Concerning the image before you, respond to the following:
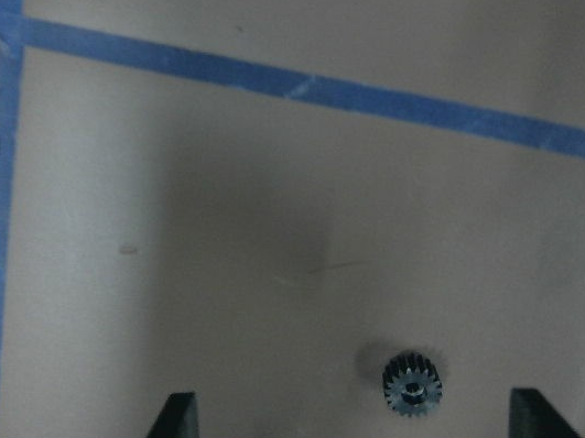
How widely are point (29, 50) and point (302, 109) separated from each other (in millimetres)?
97

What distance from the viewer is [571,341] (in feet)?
0.66

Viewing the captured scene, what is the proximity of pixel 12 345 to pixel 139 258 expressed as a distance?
0.231ft

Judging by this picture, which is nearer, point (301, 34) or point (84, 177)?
point (301, 34)

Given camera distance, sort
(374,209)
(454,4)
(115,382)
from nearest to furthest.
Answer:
1. (454,4)
2. (374,209)
3. (115,382)

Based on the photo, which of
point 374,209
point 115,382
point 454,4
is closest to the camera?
point 454,4

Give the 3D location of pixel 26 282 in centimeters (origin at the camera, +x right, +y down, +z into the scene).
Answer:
(-10.7, 2.6, 21.2)

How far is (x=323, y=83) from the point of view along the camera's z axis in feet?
0.58

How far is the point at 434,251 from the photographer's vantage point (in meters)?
0.19

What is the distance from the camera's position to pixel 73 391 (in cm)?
22.6

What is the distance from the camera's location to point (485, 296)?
19.8 cm

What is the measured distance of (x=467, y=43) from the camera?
0.556 ft

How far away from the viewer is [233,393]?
0.724 feet

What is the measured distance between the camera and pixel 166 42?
17.7 cm

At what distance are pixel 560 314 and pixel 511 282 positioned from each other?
25 mm

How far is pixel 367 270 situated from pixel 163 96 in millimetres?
99

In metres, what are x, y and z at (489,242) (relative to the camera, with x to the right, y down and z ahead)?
(0.074, 0.009, 0.191)

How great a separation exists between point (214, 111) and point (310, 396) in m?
0.12

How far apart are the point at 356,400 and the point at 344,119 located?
4.68 inches

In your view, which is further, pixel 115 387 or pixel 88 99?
pixel 115 387

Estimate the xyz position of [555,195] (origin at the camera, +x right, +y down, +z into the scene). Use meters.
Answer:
(0.096, -0.009, 0.183)

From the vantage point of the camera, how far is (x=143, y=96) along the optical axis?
18.4cm

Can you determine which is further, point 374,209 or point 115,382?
point 115,382
